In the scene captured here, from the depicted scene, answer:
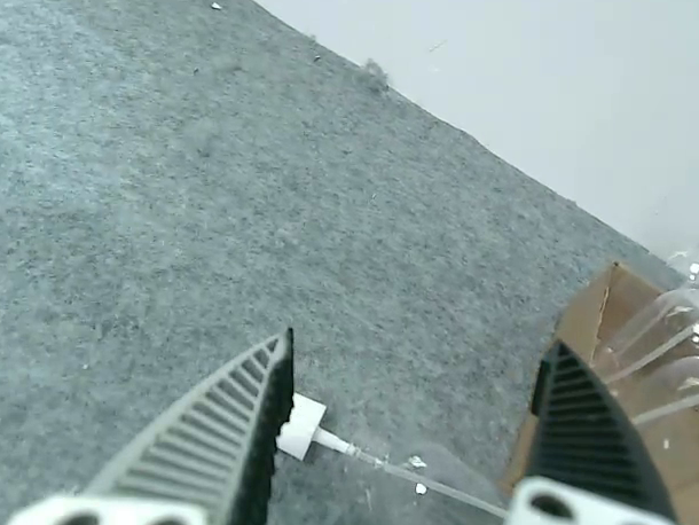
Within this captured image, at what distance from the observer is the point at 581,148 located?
1.415ft

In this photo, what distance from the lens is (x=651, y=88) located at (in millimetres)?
384

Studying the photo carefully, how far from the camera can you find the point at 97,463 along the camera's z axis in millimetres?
174

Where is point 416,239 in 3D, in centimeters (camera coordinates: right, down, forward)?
(3.6, -1.3, 27.7)

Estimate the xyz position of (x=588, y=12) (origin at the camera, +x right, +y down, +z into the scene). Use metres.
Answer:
(0.174, -0.182, 0.376)

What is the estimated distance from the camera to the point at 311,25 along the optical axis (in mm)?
424

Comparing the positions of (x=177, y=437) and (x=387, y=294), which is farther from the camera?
(x=387, y=294)

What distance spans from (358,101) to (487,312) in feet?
0.535

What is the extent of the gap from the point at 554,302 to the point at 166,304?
0.658 ft

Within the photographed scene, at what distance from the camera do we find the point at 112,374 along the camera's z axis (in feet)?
0.630

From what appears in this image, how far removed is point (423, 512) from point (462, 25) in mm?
372

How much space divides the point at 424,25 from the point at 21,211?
1.112 feet

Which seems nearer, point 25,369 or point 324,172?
point 25,369

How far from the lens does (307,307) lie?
232 millimetres

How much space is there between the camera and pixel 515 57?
41.9 cm

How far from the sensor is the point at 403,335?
0.780ft

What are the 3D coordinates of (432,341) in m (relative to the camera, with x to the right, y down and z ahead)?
(0.039, 0.037, 0.241)

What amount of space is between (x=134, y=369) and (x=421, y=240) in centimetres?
15.4

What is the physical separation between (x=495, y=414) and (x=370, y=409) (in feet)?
0.190

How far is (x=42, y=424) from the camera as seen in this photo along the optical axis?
0.578 feet

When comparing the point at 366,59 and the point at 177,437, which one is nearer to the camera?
the point at 177,437

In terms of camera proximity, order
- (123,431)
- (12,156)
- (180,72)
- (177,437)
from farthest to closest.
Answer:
(180,72), (12,156), (123,431), (177,437)

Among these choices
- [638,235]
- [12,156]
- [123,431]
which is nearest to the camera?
[123,431]
